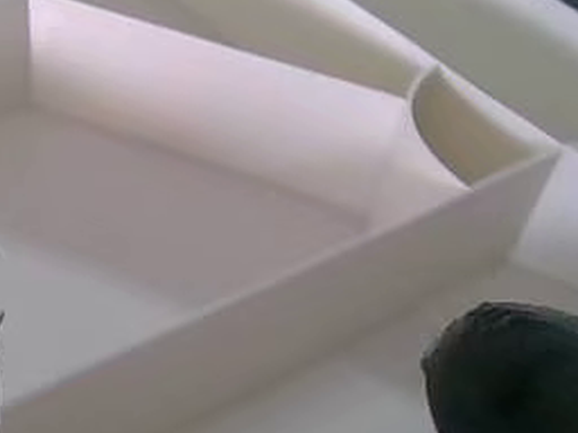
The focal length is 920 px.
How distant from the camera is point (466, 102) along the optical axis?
0.244 metres

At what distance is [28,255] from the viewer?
0.215m

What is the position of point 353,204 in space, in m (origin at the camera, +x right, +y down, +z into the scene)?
(0.015, -0.003, 0.233)

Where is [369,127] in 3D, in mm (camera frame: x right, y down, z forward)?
(19, -21, 232)

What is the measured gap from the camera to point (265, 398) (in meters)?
0.191

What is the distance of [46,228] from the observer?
22.1 centimetres

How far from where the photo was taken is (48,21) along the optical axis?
0.787 ft

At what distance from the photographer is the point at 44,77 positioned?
9.80 inches

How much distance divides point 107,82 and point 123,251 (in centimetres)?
5.0

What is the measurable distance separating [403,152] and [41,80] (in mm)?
98

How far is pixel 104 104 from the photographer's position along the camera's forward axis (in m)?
0.248

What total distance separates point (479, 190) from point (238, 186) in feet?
0.195

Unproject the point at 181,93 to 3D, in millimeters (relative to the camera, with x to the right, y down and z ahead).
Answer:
(-28, -32, 241)

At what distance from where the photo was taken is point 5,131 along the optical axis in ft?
0.791

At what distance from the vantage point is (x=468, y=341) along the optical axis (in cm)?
10.1
